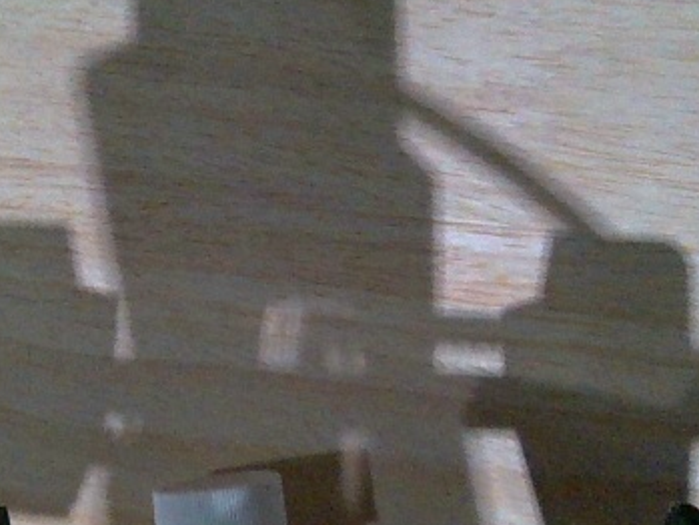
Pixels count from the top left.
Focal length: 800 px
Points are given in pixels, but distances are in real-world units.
distance point (169, 111) and point (405, 67)
About 5.5 cm
I'd like the distance from the camera to point (69, 239).
About 18.3 cm
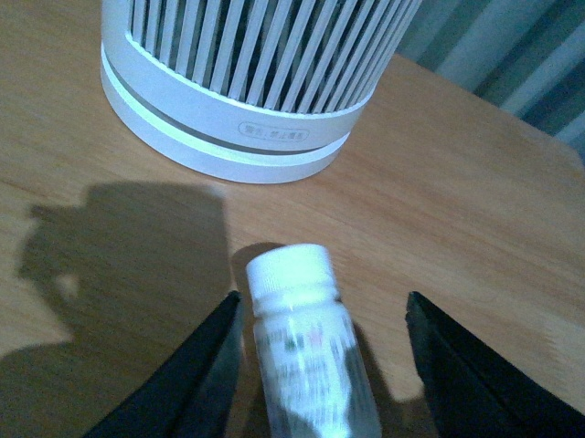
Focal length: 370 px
distance the medicine bottle at (306, 356) and the white slatted appliance at (256, 82)
About 11.0 cm
I'd like the distance from the camera to the medicine bottle at (306, 356).
About 10.9 cm
